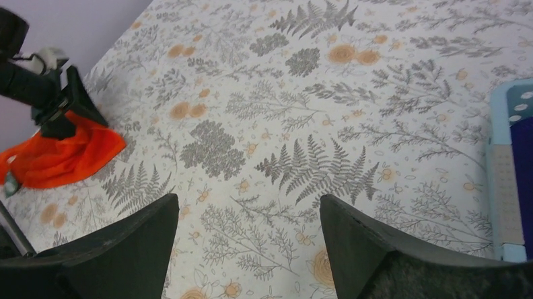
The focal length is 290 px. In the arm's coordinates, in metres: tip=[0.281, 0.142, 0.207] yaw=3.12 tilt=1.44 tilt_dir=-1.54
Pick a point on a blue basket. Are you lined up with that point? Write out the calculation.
Blue basket: pixel (510, 175)
Going straight down, the gripper lands at: (321, 272)
Gap right in the image ≈ 0.161 m
Gap up in the image ≈ 0.042 m
Image right, in the arm's axes = (cos(yaw), sin(yaw)) = (cos(3.12), sin(3.12)) = (-1.000, 0.022)
Image up, in the arm's axes = (-sin(yaw), cos(yaw)) = (-0.022, -1.000)
Move = gap right × image right + gap up × image up = 0.161 × (-1.000, 0.022) + 0.042 × (-0.022, -1.000) = (-0.162, -0.038) m
Goal = tip + move = (0.281, 0.142) + (-0.162, -0.038) = (0.119, 0.104) m
Distance to move = √((-0.162)² + (-0.038)²) = 0.166 m
Lined up (within 0.02 m)? 0.166 ≥ 0.02, so no
